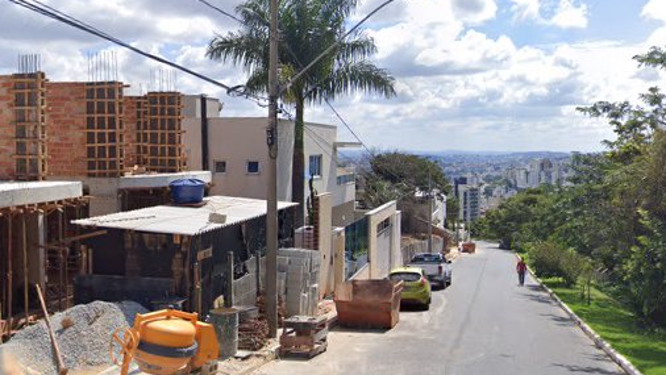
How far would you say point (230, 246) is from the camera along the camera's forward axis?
20.6 metres

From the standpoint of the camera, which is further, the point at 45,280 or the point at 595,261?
the point at 595,261

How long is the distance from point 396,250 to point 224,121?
18957mm

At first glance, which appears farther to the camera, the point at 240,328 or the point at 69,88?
the point at 69,88

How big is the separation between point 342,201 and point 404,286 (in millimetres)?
13860

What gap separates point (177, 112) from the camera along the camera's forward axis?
80.6 feet

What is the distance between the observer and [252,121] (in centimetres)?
2966

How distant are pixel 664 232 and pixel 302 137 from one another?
12.5m

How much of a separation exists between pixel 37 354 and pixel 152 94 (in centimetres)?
1227

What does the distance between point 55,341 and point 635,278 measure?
19.4m

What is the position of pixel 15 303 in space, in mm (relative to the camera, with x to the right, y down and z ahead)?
(-6782, 2471, 16739)

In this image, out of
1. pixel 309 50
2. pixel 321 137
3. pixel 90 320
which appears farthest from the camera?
pixel 321 137

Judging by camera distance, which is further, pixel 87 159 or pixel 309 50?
pixel 309 50

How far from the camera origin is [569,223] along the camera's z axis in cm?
4626

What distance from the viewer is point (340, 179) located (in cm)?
4056

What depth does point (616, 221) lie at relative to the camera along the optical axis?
29.1 meters

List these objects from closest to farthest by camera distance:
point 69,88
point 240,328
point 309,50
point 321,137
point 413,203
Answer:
point 240,328, point 69,88, point 309,50, point 321,137, point 413,203

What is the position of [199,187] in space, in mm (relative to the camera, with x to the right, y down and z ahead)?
(-3791, 0, 22213)

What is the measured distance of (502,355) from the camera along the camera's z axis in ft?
59.6

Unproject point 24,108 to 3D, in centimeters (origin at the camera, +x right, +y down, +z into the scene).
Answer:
(-701, -179, 1781)

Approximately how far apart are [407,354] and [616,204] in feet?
46.1

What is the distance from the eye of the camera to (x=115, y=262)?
1818 cm

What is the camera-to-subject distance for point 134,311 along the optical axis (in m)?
16.8
